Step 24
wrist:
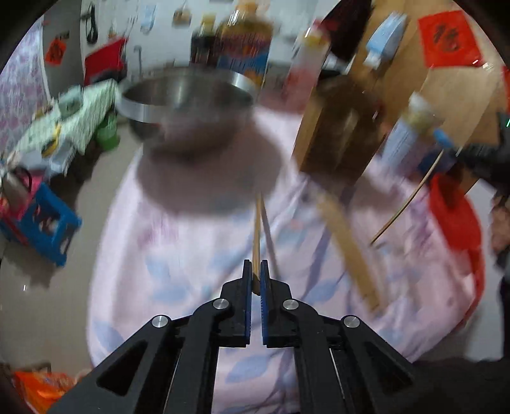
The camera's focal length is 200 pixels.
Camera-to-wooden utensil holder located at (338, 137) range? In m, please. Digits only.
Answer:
0.290
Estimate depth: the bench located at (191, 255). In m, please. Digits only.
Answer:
0.237
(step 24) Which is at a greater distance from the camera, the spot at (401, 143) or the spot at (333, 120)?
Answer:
spot at (401, 143)
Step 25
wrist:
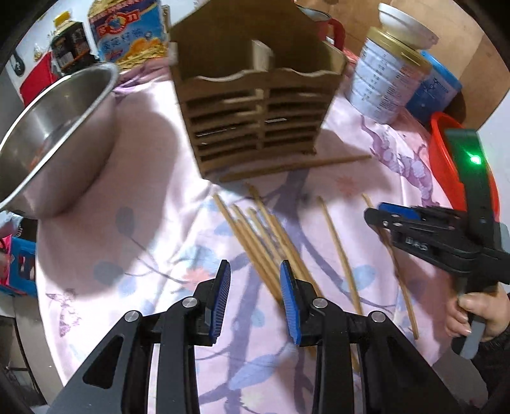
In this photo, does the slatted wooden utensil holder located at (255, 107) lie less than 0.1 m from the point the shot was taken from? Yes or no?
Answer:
no
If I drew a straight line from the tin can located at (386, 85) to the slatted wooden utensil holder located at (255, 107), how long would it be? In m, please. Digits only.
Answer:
0.263
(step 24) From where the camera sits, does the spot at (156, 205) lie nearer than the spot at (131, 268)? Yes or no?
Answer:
no
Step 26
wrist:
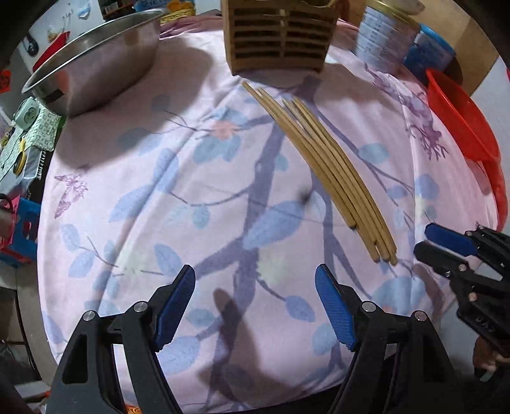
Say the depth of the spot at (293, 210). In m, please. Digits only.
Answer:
0.158
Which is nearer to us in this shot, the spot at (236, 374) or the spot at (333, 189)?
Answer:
spot at (236, 374)
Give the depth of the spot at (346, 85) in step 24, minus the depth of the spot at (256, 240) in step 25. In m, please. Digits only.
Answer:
0.069
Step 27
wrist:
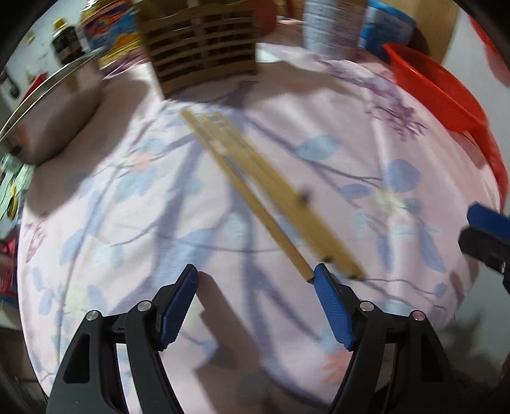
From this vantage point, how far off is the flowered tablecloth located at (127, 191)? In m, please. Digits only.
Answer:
0.148
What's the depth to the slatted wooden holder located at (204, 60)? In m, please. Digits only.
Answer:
0.181
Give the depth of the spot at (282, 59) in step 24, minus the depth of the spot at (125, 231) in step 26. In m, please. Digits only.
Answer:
1.738
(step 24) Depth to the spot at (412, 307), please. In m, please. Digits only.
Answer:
0.231
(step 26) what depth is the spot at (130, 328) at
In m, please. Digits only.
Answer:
0.056
